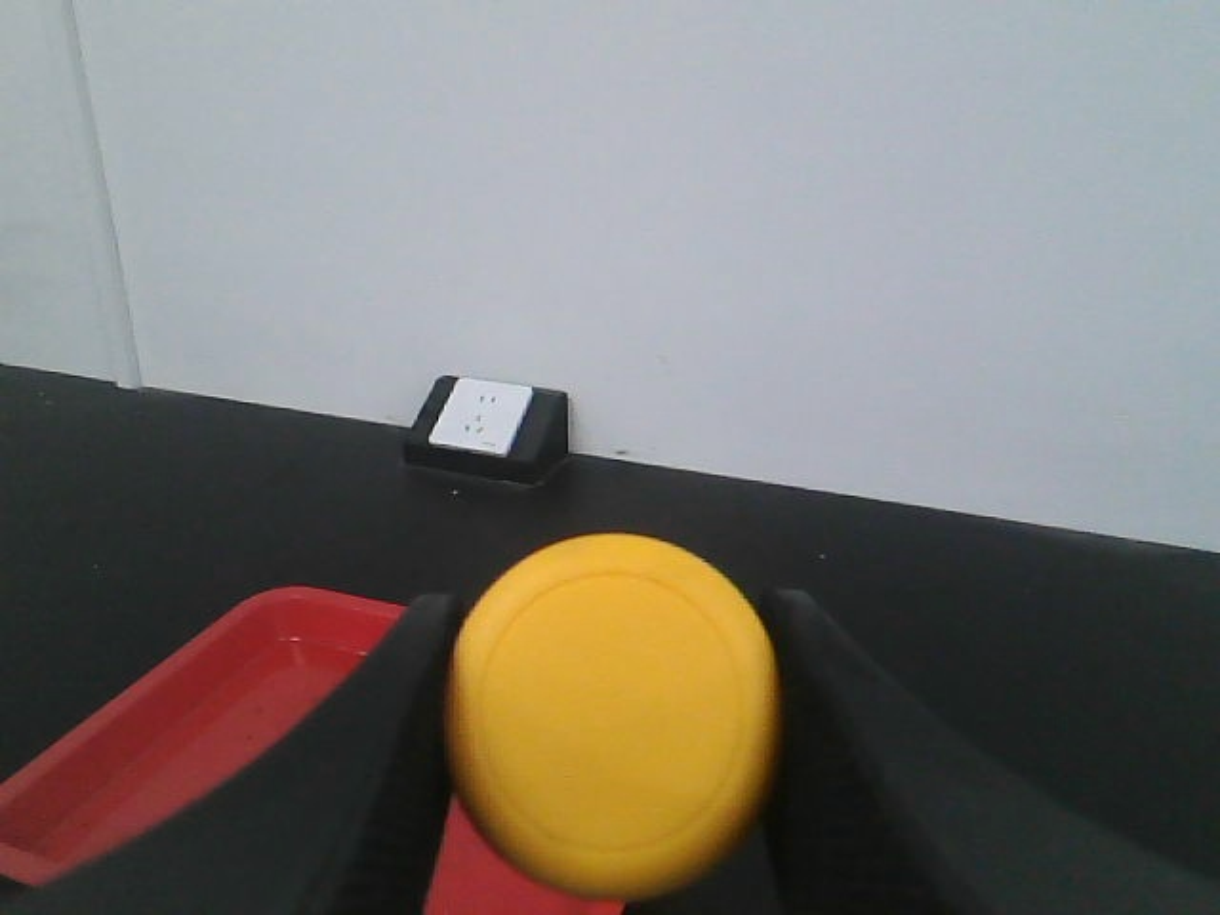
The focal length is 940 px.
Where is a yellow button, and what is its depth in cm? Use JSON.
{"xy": [616, 687], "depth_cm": 9.6}
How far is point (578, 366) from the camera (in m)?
0.960
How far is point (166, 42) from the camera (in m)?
0.983
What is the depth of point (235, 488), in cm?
90.7
